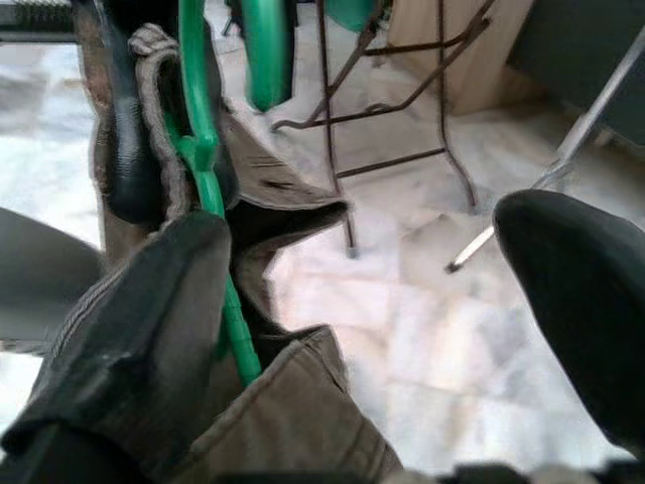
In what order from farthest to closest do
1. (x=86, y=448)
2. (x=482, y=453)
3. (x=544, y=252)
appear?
(x=482, y=453), (x=544, y=252), (x=86, y=448)

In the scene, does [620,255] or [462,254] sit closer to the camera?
[620,255]

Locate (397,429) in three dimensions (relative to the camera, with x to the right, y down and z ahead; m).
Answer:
(0.145, 0.399, 0.835)

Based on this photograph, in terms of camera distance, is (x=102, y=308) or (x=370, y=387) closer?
(x=102, y=308)

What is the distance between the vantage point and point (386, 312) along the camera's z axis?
3.274ft

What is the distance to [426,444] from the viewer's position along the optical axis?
0.824 meters

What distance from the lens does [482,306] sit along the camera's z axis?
3.432ft

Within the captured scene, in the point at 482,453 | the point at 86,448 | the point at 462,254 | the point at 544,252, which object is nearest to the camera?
the point at 86,448

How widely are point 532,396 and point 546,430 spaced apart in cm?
7.0

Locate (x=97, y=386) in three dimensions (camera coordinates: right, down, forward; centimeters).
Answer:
(-3.6, 2.4, 6.3)

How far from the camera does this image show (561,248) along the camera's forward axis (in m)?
0.078

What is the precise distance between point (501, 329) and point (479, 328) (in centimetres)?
5.8

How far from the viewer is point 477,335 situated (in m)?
0.991

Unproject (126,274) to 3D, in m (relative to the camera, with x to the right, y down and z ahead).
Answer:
(-0.034, 0.007, 0.069)

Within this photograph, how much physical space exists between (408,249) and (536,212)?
1063 millimetres

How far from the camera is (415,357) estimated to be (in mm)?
934

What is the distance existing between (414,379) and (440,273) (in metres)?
0.311

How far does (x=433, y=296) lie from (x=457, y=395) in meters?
0.248

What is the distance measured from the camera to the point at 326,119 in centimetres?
111.3

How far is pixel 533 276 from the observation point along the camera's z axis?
8.9cm

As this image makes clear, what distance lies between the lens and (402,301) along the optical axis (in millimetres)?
1023

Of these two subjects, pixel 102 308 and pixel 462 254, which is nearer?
pixel 102 308

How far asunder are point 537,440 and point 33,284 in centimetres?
95.8
